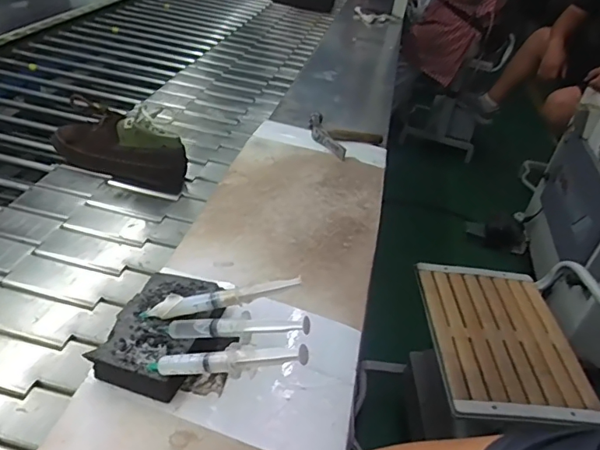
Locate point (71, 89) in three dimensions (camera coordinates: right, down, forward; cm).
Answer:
(-53.0, -31.4, 114.4)

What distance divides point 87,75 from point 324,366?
102.8 cm

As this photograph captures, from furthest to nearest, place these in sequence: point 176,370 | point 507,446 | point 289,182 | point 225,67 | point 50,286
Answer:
point 225,67, point 289,182, point 50,286, point 176,370, point 507,446

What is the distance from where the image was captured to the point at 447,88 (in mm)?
2508

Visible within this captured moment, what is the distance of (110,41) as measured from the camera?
1432mm

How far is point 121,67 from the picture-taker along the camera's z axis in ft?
4.17

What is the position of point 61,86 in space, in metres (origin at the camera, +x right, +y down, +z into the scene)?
(-0.561, -0.326, 1.155)

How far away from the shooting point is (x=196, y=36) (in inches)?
62.91

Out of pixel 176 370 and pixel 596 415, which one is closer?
pixel 176 370

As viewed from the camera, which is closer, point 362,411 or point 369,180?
point 369,180

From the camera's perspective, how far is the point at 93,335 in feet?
1.86

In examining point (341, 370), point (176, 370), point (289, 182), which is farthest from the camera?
point (289, 182)

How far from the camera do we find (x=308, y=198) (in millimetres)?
766

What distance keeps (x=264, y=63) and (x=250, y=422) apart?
3.910ft

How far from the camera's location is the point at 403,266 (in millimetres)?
1996

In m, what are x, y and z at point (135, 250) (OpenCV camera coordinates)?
(-0.232, 0.036, 0.691)

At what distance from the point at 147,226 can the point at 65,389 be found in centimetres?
28.6

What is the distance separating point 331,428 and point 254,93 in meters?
0.95

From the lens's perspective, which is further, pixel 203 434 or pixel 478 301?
pixel 478 301

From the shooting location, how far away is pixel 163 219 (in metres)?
0.76

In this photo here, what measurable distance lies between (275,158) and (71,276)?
1.244ft

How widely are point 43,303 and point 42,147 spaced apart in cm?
46.3

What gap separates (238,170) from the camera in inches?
31.58
